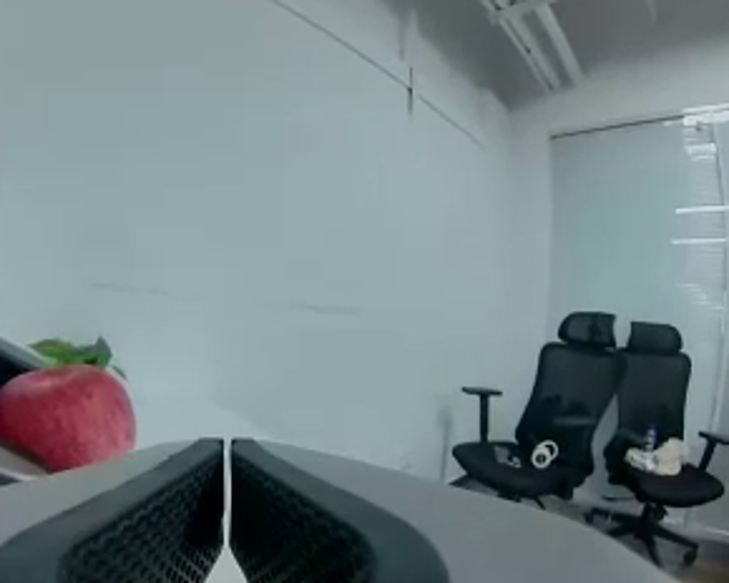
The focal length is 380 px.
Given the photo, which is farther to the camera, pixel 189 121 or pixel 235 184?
pixel 235 184

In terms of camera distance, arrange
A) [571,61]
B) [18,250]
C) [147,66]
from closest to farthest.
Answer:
[18,250], [147,66], [571,61]

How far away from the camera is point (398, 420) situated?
1807 millimetres

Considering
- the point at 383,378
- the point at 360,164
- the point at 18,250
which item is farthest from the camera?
the point at 383,378

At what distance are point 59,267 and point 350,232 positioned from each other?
1008mm

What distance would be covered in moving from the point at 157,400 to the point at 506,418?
7.627 ft

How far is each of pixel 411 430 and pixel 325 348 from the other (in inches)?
31.33

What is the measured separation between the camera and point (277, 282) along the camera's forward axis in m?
1.20

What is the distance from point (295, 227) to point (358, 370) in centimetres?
64.3

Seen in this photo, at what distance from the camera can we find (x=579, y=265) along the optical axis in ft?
7.90

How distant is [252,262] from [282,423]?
0.57m

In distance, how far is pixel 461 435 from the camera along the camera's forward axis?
2349 mm

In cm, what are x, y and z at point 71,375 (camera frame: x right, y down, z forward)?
(-12.9, 4.3, 13.7)

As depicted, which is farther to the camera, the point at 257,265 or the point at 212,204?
the point at 257,265

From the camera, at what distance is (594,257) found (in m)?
2.35

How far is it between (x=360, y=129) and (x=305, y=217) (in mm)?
478

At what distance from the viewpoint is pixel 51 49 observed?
59.2 centimetres

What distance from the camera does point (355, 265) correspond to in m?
1.47

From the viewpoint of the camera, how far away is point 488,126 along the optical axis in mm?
2390

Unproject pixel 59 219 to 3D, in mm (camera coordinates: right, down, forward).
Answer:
(-691, -157, 673)

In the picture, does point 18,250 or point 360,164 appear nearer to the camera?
point 18,250

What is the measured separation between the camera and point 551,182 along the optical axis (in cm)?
251.6

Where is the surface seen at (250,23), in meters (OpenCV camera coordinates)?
(-0.325, -0.878, 1.027)
